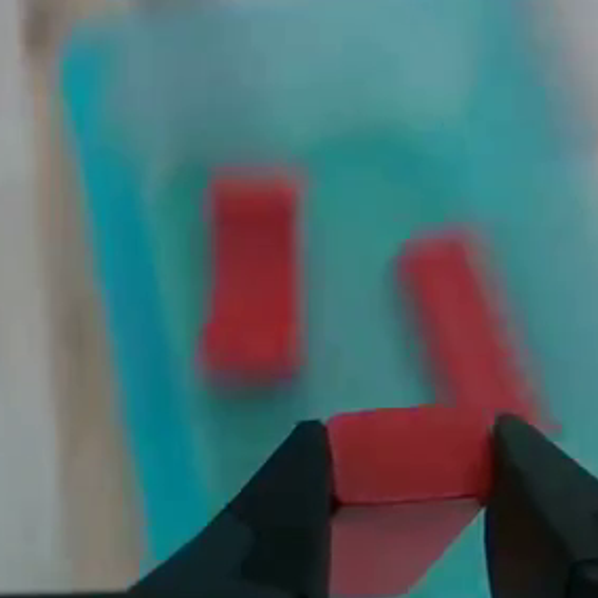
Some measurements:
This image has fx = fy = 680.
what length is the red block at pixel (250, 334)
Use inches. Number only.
2.5
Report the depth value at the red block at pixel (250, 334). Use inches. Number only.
7.8
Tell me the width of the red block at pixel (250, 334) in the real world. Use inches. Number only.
1.0
